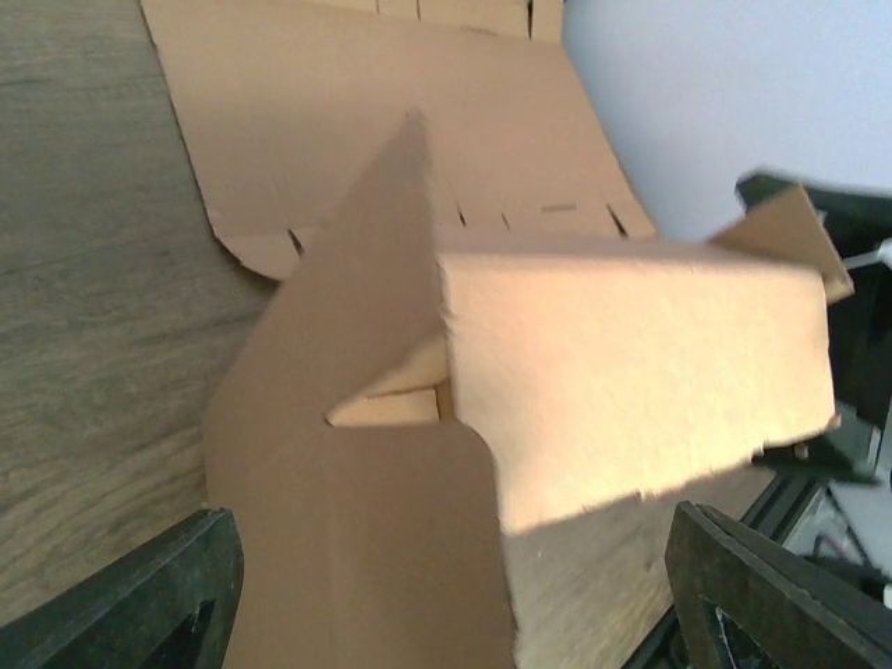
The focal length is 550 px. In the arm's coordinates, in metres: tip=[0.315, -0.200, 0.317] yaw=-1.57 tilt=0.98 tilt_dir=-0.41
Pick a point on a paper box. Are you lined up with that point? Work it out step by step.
Paper box: pixel (367, 516)
Where the gripper would land if it went straight down: (352, 553)
Gap right in the image ≈ 0.002 m
Gap up in the image ≈ 0.009 m
Image right, in the arm's axes = (cos(yaw), sin(yaw)) = (cos(-1.57), sin(-1.57)) = (0.001, -1.000)
Image up, in the arm's axes = (-sin(yaw), cos(yaw)) = (1.000, 0.001)
Move = gap right · image right + gap up · image up = 0.002 · (0.001, -1.000) + 0.009 · (1.000, 0.001) = (0.009, -0.002) m
Goal = tip + move = (0.315, -0.200) + (0.009, -0.002) = (0.324, -0.202) m
Length of the move = √(0.009² + (-0.002)²) = 0.009 m
Lined up (within 0.02 m)? 0.009 < 0.02, so yes
